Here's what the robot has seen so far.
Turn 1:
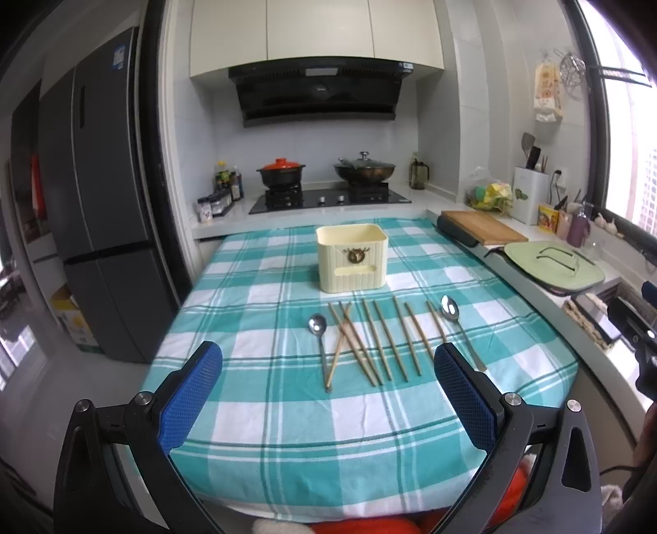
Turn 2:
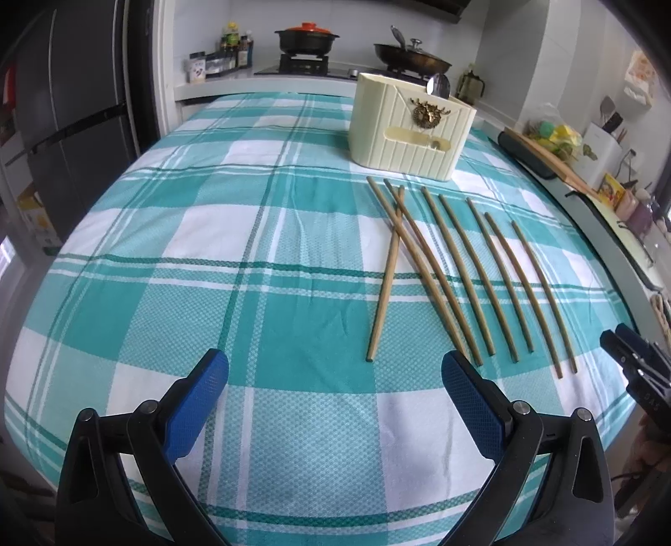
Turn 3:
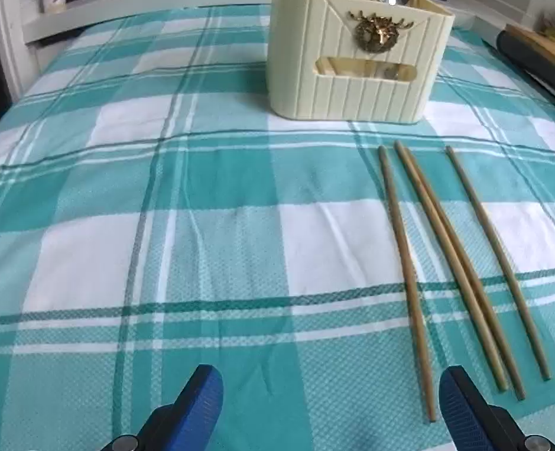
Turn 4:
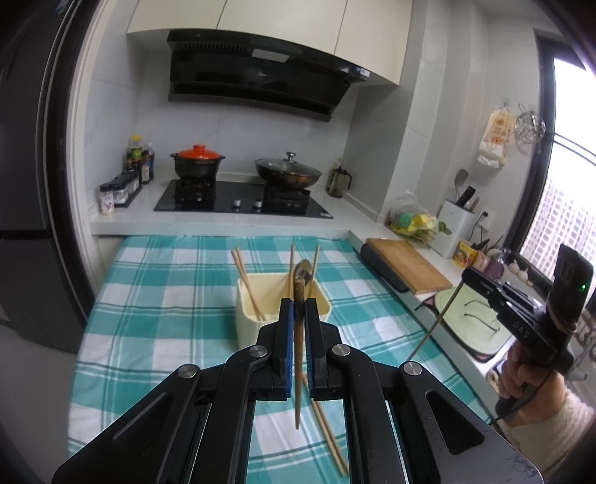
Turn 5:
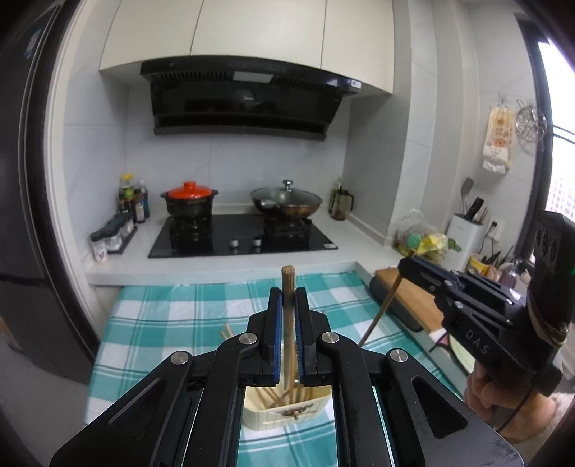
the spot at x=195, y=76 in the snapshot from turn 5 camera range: 630 millimetres
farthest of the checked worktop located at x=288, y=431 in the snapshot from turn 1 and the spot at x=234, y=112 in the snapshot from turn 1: the spot at x=234, y=112 in the snapshot from turn 1
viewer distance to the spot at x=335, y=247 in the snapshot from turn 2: 218 millimetres
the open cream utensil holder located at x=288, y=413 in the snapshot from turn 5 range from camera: 268 millimetres
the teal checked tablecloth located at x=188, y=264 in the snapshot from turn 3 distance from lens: 215 millimetres
